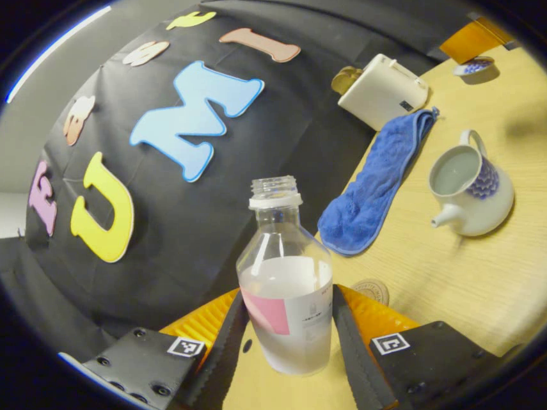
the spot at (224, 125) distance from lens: 53 centimeters
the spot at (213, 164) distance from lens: 54 centimeters
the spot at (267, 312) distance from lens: 10 centimeters
